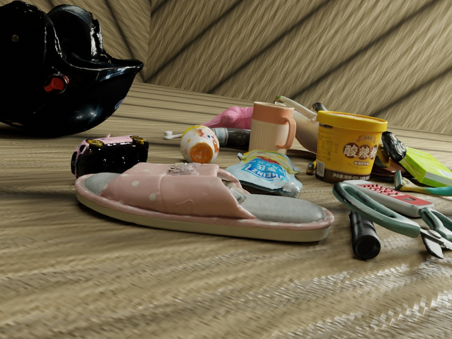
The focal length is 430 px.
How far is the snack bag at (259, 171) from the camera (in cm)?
64.9
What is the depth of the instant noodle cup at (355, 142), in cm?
74.5
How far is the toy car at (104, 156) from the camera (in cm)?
55.5
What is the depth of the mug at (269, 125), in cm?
86.7
